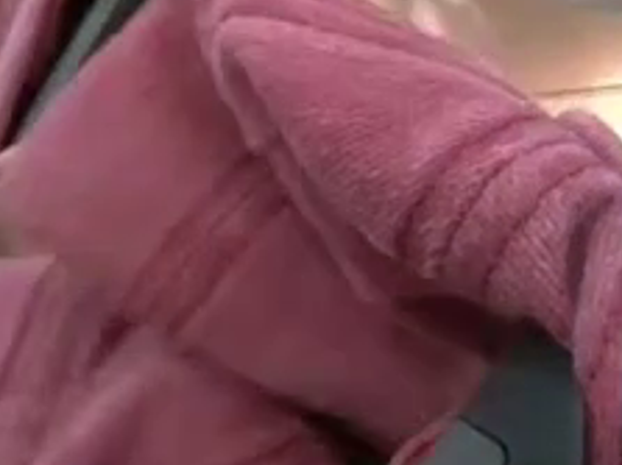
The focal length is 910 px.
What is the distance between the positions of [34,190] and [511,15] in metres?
0.218

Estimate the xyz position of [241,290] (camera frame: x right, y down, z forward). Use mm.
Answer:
(-9, 8, 128)

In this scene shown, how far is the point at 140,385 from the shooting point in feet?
0.456

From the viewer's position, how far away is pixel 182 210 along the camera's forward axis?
0.131 meters

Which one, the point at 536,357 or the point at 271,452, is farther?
the point at 271,452

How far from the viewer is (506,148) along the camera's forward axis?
9.9 cm

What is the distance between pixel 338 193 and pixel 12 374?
70mm

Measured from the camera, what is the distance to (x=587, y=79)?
345 millimetres

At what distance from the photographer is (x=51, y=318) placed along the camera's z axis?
149mm

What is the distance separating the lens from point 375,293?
116mm

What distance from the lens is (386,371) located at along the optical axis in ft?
0.395

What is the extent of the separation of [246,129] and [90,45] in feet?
0.792

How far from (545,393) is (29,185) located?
9.6 cm

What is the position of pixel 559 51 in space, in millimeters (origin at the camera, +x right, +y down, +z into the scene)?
(96, -70, 339)

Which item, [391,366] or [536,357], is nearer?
[536,357]

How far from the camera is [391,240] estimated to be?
0.337 ft

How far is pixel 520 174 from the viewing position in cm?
9.6

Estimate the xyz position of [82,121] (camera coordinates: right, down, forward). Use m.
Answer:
(-0.033, -0.017, 0.141)

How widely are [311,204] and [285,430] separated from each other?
0.036m

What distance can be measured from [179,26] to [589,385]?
82 millimetres
